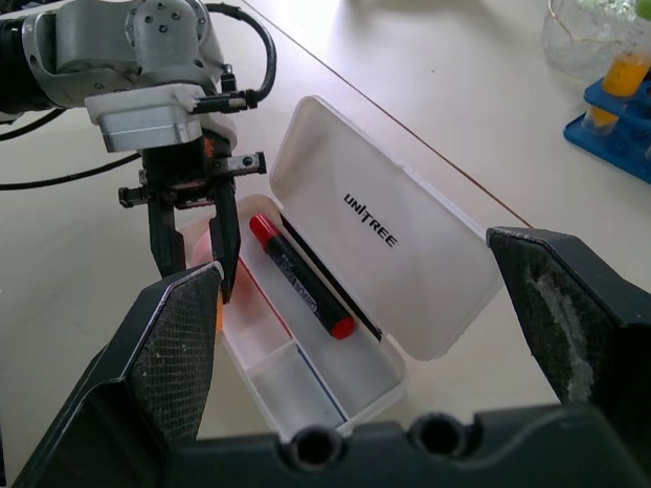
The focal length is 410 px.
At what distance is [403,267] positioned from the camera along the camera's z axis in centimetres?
25.9

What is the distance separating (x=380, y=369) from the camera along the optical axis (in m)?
0.268

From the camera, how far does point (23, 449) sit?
0.233 m

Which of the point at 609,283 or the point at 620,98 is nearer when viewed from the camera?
the point at 609,283

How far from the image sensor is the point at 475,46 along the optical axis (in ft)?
1.777

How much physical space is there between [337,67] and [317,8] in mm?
158

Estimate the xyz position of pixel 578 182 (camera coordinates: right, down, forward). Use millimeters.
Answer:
(239, -58, 391)

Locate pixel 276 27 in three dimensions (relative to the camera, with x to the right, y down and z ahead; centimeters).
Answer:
(-6.5, -28.9, 54.8)

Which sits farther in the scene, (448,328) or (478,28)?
(478,28)

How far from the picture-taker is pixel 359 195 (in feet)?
0.933

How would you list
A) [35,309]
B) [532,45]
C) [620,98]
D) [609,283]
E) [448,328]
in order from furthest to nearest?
[532,45]
[620,98]
[35,309]
[448,328]
[609,283]

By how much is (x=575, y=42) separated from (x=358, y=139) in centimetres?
37.4

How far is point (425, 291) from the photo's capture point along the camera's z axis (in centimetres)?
24.8

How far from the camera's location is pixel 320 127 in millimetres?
307

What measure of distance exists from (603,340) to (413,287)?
19.2 centimetres

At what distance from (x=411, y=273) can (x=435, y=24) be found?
1.535ft

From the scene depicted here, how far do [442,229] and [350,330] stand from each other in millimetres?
91

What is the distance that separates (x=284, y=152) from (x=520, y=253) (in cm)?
26.8

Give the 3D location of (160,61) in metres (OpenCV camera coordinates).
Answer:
(-0.089, -0.099, 0.220)

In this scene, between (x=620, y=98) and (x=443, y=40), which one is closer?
(x=620, y=98)

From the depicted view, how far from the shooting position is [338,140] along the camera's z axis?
11.64 inches

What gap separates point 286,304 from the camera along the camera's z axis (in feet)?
0.969

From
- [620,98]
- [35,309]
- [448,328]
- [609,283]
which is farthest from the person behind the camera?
[620,98]
